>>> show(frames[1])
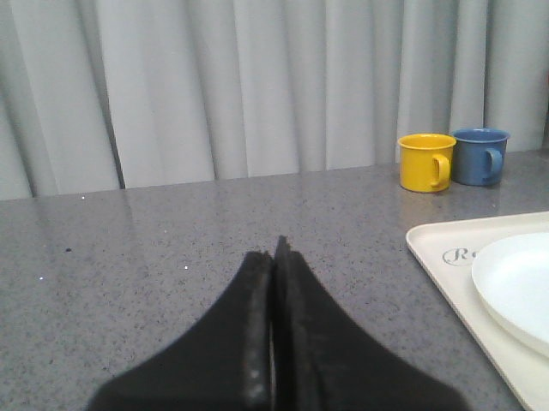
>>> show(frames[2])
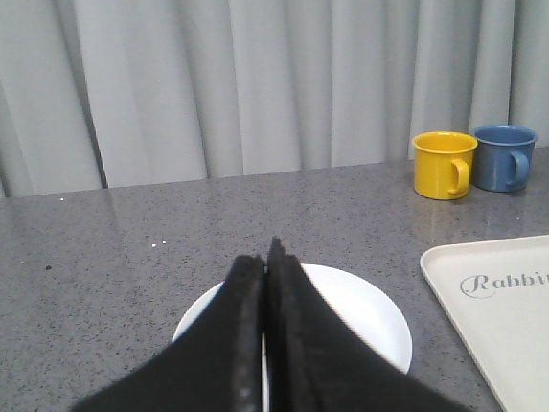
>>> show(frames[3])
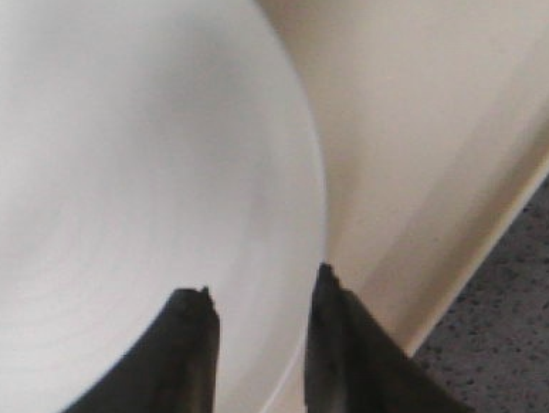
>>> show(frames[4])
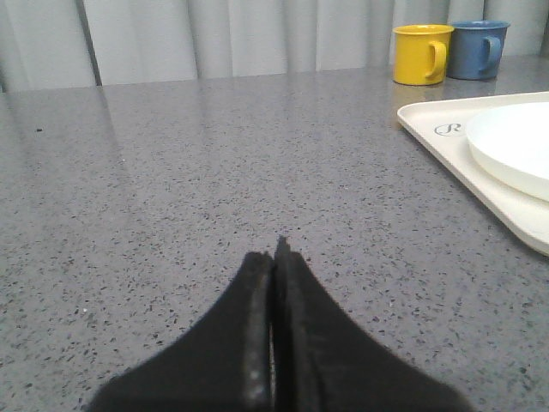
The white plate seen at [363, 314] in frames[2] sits 41.2 cm from the camera.
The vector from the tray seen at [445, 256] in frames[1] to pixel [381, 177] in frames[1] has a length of 25.5 cm.
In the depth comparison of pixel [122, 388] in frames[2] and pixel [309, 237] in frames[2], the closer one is pixel [122, 388] in frames[2].
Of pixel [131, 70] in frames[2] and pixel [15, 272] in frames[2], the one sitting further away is pixel [131, 70] in frames[2].
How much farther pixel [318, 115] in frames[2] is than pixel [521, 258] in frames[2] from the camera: 22.7 cm.
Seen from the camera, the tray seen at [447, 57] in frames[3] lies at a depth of 18.4 cm.
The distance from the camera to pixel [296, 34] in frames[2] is 64.6 cm.
